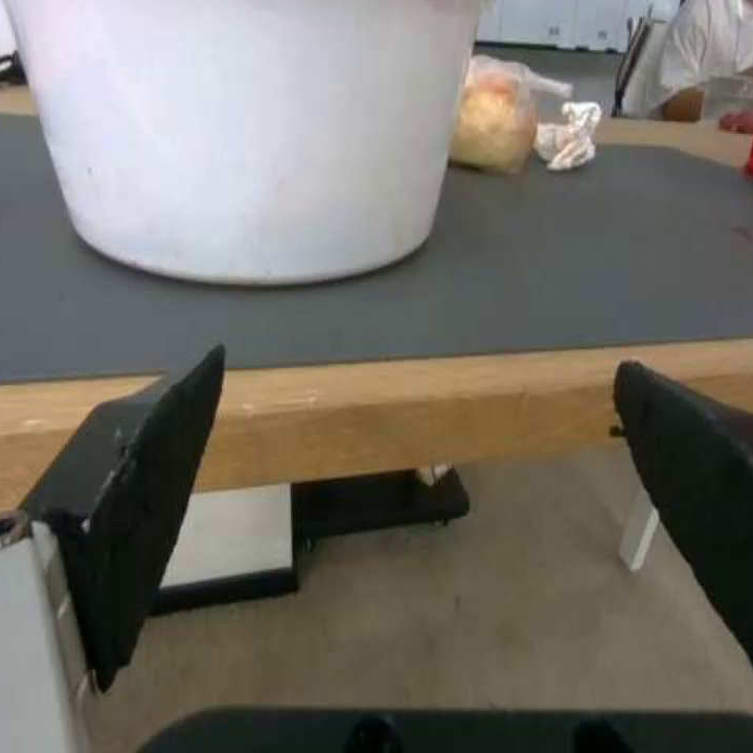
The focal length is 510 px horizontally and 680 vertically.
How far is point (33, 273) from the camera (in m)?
0.214
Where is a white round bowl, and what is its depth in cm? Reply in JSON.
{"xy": [242, 126], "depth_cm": 17.4}
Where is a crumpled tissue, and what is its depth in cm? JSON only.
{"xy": [570, 136], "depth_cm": 44.6}
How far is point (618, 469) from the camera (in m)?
1.508
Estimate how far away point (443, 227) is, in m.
0.299
